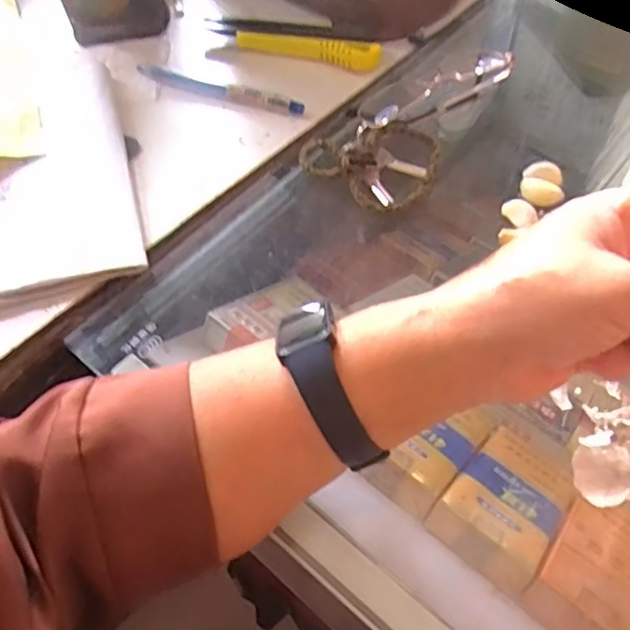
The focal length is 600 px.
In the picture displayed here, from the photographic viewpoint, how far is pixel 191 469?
0.780 feet

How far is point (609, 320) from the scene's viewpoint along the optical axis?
0.215 metres

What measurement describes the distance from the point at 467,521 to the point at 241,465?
124 millimetres

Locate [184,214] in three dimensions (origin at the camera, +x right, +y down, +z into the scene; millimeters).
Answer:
(-83, -64, 384)

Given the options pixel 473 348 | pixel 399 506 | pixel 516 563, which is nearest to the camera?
pixel 473 348

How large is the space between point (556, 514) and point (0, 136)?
414 mm

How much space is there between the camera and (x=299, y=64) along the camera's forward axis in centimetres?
46.1

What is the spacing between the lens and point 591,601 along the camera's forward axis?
0.278 meters

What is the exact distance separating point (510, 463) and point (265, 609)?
0.842 m

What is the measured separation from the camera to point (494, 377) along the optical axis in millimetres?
233

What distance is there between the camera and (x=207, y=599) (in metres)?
1.043

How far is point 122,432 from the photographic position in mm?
238

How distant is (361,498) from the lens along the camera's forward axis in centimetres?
31.3

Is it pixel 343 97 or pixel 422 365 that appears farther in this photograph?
pixel 343 97

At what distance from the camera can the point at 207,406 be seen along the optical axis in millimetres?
241

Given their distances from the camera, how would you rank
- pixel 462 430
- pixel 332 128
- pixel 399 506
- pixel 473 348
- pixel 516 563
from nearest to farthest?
pixel 473 348 < pixel 516 563 < pixel 399 506 < pixel 462 430 < pixel 332 128

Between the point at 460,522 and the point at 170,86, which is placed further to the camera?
the point at 170,86

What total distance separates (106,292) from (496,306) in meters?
0.231

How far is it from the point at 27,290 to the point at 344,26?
0.312m

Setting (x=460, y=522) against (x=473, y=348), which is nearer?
(x=473, y=348)

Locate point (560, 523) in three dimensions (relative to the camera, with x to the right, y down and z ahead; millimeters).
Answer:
(126, 107, 310)

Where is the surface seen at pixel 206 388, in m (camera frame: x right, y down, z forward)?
(-0.044, 0.030, 0.246)

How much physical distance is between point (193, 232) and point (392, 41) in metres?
0.231
